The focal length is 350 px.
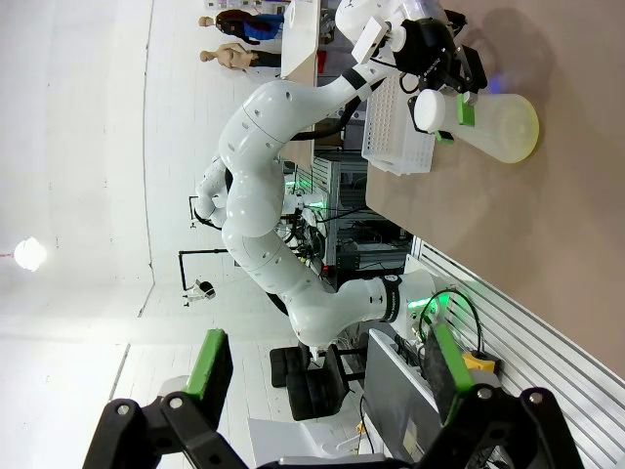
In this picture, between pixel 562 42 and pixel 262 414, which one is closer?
pixel 562 42

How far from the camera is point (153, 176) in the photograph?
174.05 inches

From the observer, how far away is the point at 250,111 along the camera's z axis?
1.720 ft

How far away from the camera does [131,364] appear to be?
3.193 metres

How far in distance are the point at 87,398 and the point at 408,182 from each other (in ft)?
11.093

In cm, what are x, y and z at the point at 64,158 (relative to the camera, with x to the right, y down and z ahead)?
(-342.7, -111.8, 393.7)

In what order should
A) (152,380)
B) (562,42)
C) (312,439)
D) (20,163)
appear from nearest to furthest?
(562,42)
(312,439)
(152,380)
(20,163)

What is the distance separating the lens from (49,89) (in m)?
3.547

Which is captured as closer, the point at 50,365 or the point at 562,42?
the point at 562,42

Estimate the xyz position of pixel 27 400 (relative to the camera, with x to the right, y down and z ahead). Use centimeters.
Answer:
(-274.8, 153.4, 233.0)

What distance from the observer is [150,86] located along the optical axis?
4007mm

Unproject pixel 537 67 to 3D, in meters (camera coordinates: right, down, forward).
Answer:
(0.316, -0.243, 0.389)

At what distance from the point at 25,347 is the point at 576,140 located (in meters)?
4.789

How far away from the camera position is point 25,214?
395.4cm

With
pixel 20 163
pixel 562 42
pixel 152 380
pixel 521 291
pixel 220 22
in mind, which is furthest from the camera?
pixel 20 163

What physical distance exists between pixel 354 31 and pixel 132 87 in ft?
14.956

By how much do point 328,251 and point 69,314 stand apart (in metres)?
3.931

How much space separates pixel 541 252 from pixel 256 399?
10.127ft

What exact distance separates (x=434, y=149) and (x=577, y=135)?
0.347 m

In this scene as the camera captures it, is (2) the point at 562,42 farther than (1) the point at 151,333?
No

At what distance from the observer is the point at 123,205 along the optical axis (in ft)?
14.469

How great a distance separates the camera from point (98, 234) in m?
4.415

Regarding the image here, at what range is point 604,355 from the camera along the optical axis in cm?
30.6
